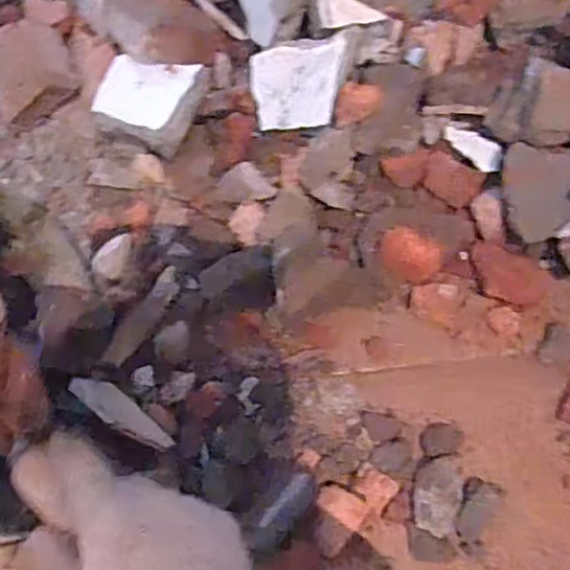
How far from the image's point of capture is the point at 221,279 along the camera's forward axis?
63.8 centimetres

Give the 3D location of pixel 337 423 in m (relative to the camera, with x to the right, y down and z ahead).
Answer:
(0.047, 0.126, 0.602)

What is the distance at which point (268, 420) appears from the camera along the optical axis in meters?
0.603

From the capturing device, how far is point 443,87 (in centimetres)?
65.3

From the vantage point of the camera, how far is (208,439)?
1.911 ft

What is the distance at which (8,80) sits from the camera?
0.670 metres

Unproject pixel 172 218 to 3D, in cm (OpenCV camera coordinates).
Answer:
(-11.6, -6.9, 66.4)

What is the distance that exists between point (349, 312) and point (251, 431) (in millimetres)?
153

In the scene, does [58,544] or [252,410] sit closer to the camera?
[58,544]

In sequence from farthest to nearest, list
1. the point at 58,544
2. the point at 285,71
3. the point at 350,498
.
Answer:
the point at 285,71 > the point at 350,498 > the point at 58,544

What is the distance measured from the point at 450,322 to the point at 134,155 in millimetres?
374

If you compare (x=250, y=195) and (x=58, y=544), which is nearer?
(x=58, y=544)

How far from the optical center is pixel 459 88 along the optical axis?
647 millimetres

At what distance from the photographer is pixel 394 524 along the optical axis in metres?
0.562

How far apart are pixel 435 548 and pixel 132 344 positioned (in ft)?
1.010

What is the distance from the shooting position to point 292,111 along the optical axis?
0.627 metres

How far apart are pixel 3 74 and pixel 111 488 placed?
0.494m

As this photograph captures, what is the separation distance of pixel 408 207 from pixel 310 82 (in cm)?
16.2

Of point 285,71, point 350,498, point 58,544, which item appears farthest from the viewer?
point 285,71

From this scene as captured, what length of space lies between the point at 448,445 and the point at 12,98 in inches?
21.74

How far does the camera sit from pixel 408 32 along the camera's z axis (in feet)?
2.026

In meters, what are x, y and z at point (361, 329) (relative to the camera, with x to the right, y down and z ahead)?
(0.074, 0.044, 0.643)

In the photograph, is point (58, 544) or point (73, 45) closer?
point (58, 544)
